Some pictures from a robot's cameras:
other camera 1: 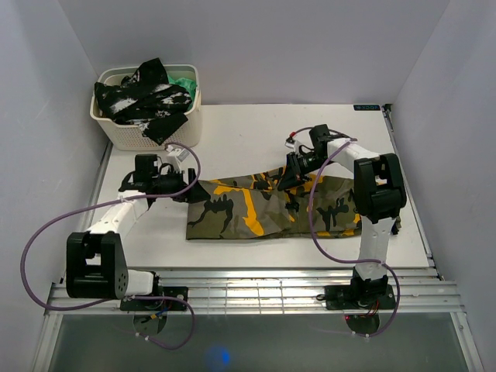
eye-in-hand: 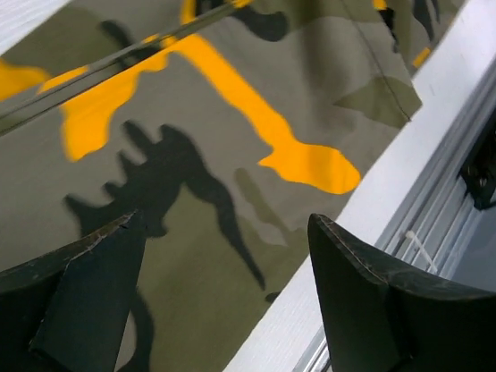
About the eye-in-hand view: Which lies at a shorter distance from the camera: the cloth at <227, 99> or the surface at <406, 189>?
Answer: the cloth at <227, 99>
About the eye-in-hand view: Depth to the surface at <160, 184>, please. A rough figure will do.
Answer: roughly 23 cm
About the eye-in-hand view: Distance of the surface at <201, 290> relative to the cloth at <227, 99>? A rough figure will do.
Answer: roughly 14 cm
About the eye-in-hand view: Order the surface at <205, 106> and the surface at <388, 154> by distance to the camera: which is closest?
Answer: the surface at <205, 106>
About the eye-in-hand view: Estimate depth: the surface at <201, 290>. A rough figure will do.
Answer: roughly 24 cm
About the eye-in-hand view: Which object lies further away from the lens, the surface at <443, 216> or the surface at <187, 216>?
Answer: the surface at <443, 216>
